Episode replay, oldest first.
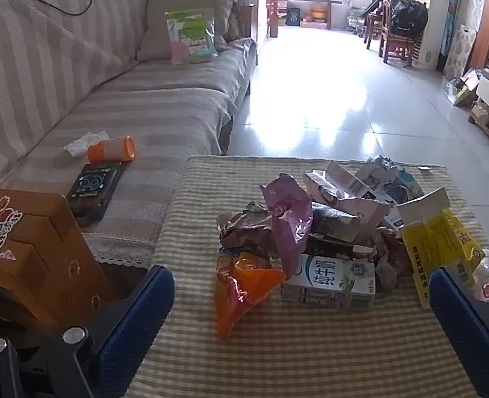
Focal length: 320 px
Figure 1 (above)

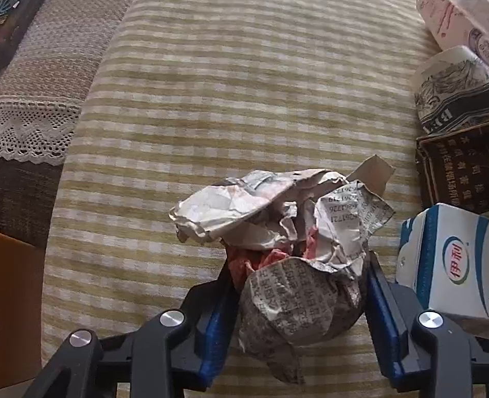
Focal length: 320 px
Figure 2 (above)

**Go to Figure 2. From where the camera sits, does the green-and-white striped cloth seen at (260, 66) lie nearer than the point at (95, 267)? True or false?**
false

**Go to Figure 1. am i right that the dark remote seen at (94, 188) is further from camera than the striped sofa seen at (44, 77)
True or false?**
false

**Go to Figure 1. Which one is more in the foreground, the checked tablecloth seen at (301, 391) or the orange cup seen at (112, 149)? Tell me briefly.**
the checked tablecloth

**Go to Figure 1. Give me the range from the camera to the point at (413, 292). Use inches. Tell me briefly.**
The depth is 14.4 inches.

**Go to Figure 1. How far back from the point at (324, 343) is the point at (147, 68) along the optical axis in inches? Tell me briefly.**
By about 40.5 inches.

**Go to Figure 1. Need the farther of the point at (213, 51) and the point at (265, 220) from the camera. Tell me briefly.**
The point at (213, 51) is further.

